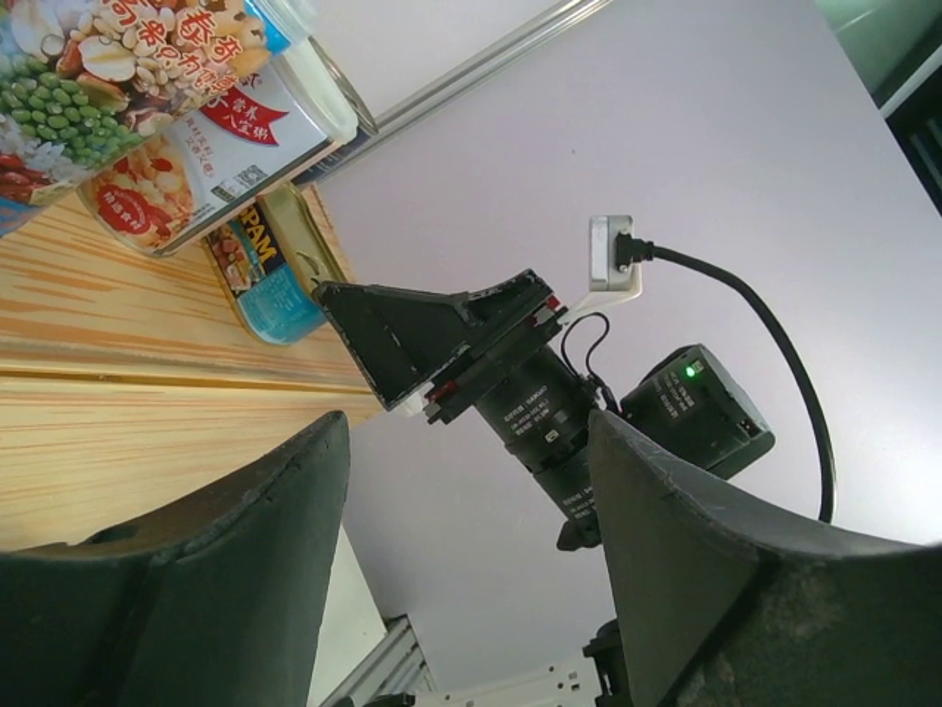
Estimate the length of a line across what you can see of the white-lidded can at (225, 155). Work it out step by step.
True size ≈ 12.7 cm
Endpoints: (112, 230), (335, 84)
Apparent size = √((335 − 112)² + (230 − 84)²) = 267 px
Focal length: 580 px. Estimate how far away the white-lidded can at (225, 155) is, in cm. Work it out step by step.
Depth = focal length × true size ÷ apparent size = 580 × 12.7 ÷ 267 = 27.6 cm
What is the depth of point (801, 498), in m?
0.775
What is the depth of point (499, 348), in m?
0.290
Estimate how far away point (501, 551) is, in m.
0.878
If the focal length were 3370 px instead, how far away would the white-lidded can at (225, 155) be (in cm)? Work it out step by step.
Depth = focal length × true size ÷ apparent size = 3370 × 12.7 ÷ 267 = 160.3 cm
